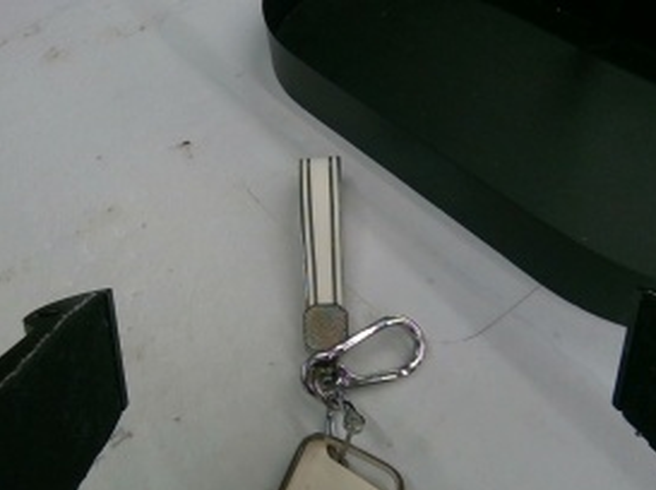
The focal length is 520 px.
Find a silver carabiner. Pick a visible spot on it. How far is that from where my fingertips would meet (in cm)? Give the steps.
Where the fingertips would meet: at (353, 317), depth ≈ 11.2 cm
Silver carabiner: at (328, 378), depth ≈ 18.5 cm
Ahead = object depth − fingertip depth = 18.5 − 11.2 = 7.3 cm
Right of the fingertips ≈ -0.3 cm
Down from the fingertips ≈ 2.6 cm
Straight-line distance = √(ahead² + right² + down²) = √(7.3² + (-0.3)² + 2.6²) = 7.8 cm
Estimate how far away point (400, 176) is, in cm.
23.2
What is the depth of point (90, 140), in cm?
26.6
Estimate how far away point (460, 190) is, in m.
0.205
